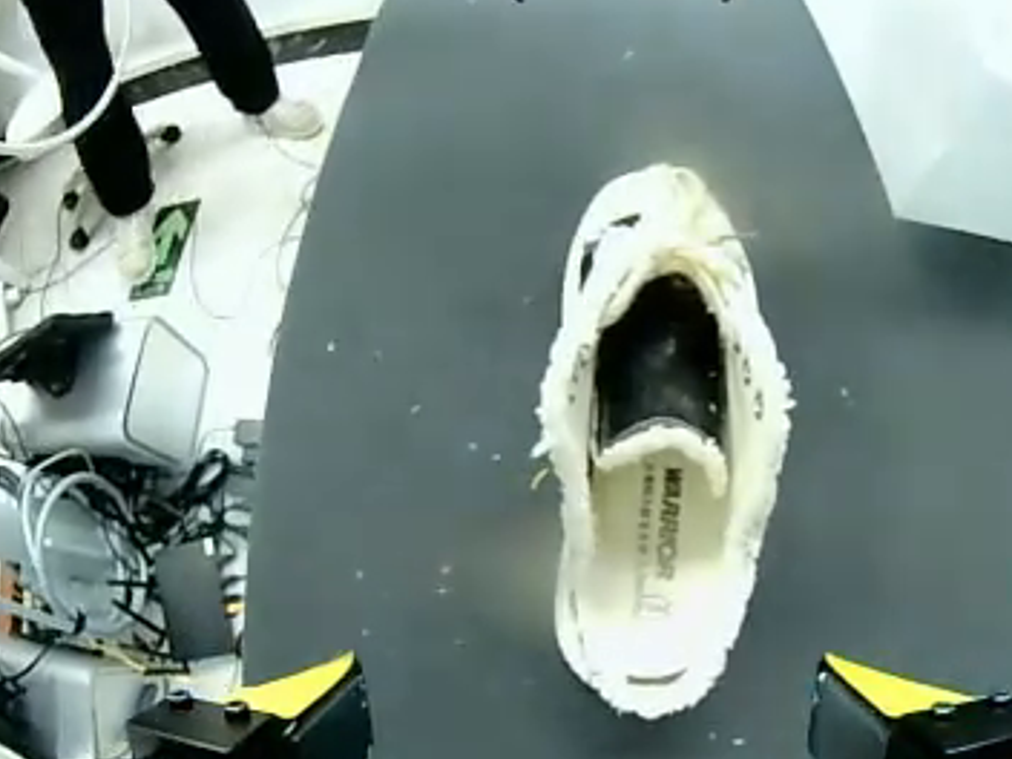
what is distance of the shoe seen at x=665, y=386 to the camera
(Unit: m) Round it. About 0.23m from the camera.
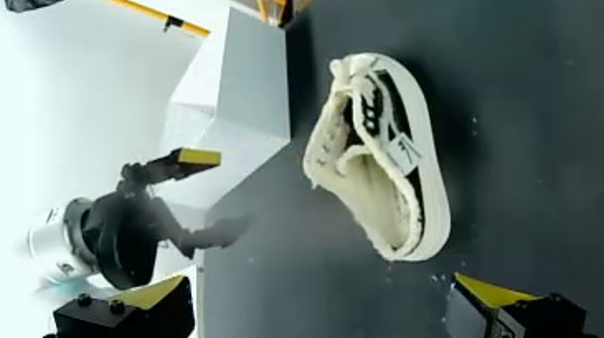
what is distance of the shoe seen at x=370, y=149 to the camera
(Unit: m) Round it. About 0.31m from the camera.
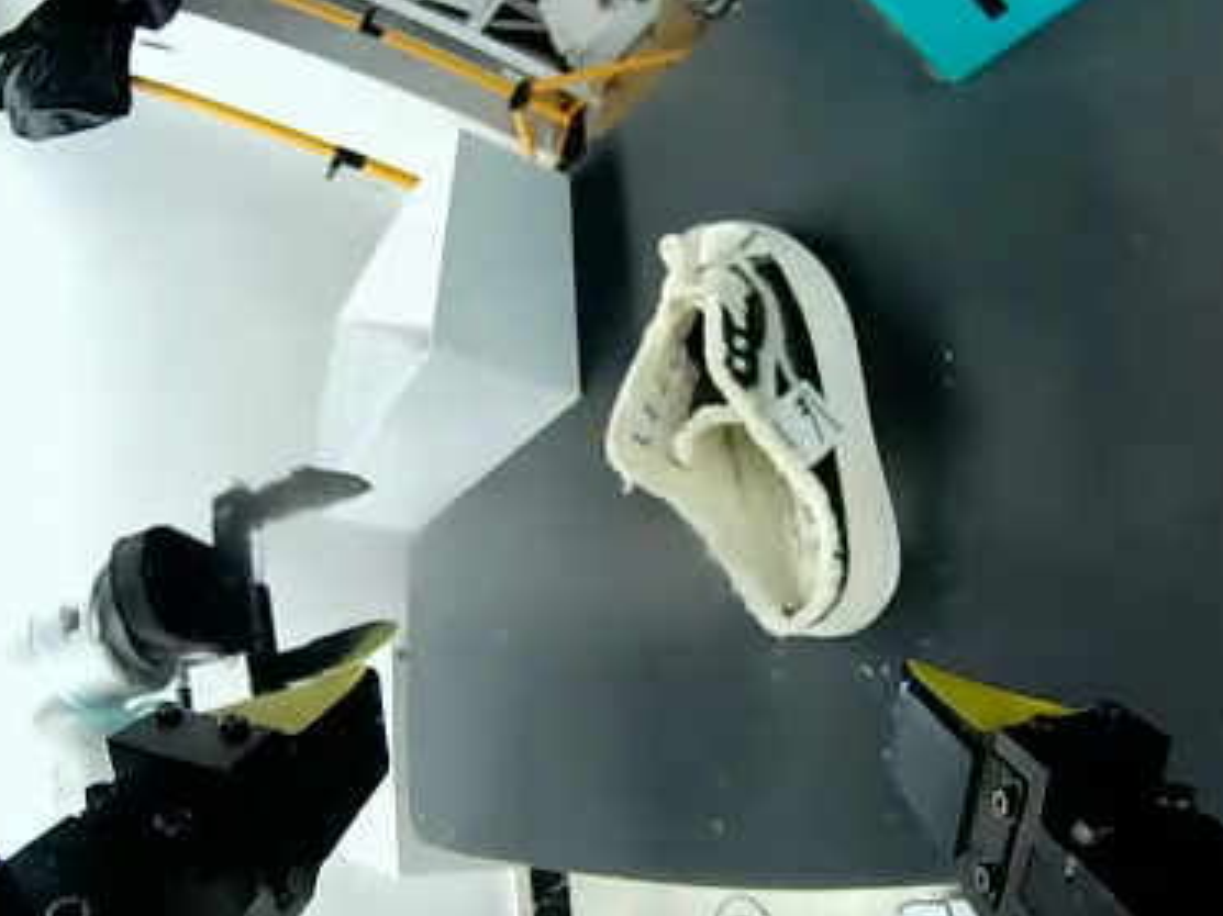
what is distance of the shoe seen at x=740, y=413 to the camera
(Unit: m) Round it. About 0.31m from the camera.
